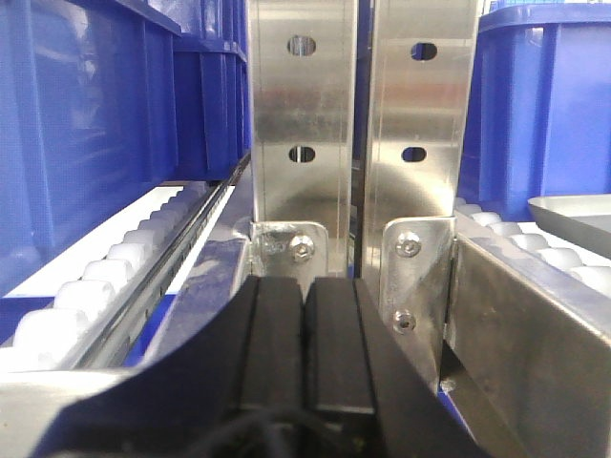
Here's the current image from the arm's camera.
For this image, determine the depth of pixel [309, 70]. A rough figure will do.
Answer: 20 centimeters
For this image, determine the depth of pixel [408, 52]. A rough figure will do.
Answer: 22 centimeters
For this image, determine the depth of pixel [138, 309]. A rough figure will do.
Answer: 32 centimeters
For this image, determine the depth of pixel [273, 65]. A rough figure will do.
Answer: 22 centimeters
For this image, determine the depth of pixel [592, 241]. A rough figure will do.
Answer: 33 centimeters
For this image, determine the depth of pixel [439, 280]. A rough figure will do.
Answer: 25 centimeters
